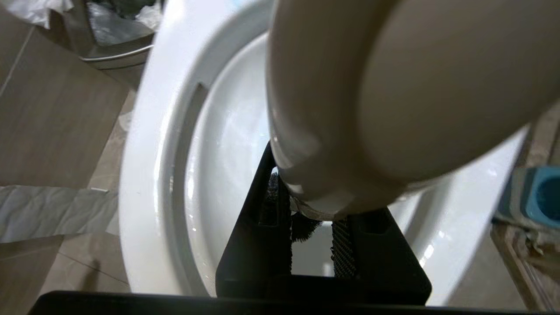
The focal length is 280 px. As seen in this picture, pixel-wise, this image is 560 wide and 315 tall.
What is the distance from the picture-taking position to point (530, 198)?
51.6 centimetres

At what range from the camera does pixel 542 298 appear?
616mm

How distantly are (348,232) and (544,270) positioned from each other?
75.4 centimetres

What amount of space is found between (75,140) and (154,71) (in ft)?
1.593

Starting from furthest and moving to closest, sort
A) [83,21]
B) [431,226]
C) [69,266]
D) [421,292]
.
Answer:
[69,266] > [83,21] > [431,226] > [421,292]

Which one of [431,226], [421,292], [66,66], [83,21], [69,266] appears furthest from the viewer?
[69,266]

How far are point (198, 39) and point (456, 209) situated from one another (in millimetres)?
315

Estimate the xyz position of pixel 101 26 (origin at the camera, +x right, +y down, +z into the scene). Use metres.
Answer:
(-0.301, -0.218, 0.473)

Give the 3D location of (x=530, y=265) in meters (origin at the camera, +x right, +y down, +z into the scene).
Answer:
(0.545, 0.238, 0.609)

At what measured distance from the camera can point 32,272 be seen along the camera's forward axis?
0.649 metres

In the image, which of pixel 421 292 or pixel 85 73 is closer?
pixel 421 292

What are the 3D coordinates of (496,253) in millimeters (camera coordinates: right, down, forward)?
(512, 230, 662)

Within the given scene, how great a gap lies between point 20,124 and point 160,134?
0.422 meters

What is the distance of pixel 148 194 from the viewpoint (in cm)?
28.0

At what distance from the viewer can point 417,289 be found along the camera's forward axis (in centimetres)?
6.8

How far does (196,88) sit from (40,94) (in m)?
0.424

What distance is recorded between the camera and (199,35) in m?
0.294

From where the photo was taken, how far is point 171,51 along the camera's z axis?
294 mm

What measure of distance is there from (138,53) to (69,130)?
1.043 feet

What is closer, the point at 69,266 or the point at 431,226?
the point at 431,226

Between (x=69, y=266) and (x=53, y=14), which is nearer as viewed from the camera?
(x=53, y=14)

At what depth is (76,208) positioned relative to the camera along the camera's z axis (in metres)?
0.566

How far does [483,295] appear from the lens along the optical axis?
2.128 feet
